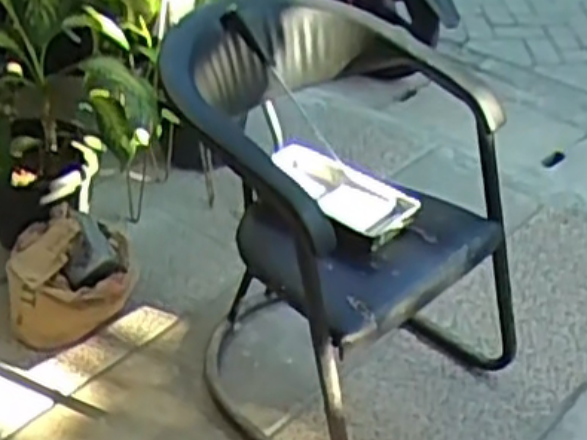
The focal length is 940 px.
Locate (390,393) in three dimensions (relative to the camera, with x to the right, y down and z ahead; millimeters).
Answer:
(217, 390, 2133)

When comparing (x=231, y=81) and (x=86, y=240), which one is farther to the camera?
(x=86, y=240)

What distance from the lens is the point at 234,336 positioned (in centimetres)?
222.5

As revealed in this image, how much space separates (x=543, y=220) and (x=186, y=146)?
108.7cm

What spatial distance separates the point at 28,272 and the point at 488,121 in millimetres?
1065

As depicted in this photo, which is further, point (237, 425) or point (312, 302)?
point (237, 425)

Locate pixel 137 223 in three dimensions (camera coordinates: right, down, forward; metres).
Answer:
(-0.423, 0.010, 2.547)

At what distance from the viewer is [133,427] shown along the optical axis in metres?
2.004

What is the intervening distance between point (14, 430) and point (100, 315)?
314 mm

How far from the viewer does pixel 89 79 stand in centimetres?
217.0

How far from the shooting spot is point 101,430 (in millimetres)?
1990

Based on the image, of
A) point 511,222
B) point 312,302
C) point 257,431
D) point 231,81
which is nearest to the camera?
point 312,302

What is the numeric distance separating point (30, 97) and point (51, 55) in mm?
157

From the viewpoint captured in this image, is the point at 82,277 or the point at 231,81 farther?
the point at 82,277

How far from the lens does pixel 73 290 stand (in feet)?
7.026

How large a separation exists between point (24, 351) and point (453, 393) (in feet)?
3.278

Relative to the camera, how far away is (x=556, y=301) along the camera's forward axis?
253.9 cm

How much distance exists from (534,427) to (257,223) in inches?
32.17

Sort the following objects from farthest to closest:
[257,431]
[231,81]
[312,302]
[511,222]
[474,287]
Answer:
[511,222] → [474,287] → [257,431] → [231,81] → [312,302]

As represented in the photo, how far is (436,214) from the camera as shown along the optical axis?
6.367 ft

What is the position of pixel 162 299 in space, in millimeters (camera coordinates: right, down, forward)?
(-325, 197, 2337)

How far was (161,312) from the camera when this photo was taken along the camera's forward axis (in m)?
2.308

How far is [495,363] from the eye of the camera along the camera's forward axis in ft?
7.404
